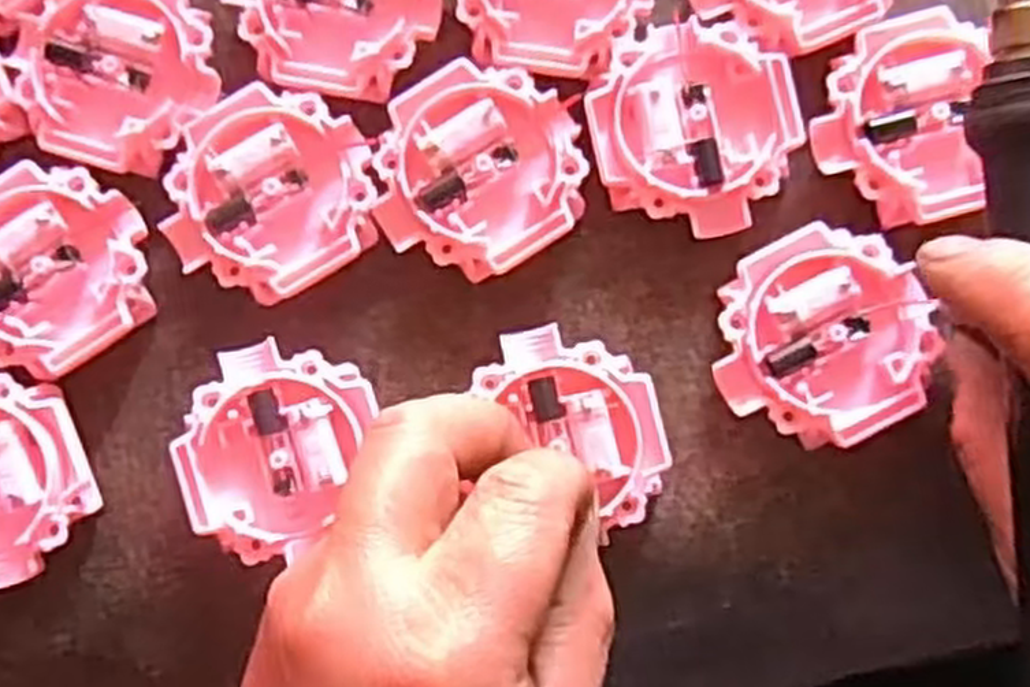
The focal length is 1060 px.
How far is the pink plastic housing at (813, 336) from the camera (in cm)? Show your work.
Edge pixels: (722, 336), (940, 336)
Real size ~ 5.5 cm
Apparent size = 940 - 722 = 218 px
Distance = focal length * real size / apparent size = 1060 * 5.5 / 218 = 26.7 cm
